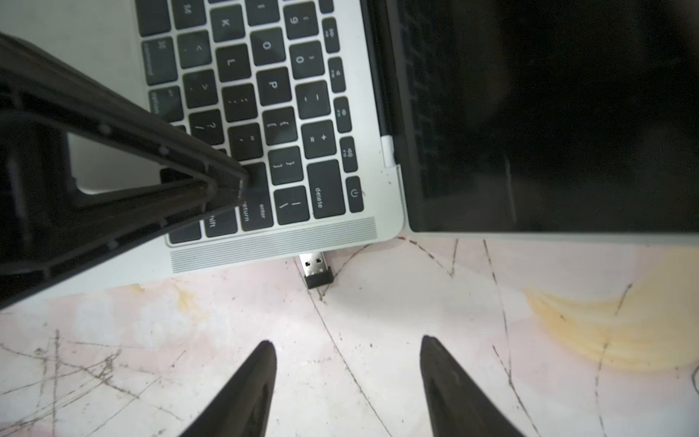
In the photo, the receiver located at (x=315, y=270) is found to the left of the gripper.
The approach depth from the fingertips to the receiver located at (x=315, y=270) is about 39 millimeters.
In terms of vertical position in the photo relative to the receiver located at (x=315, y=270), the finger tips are further down.
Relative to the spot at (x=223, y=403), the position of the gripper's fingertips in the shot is higher.
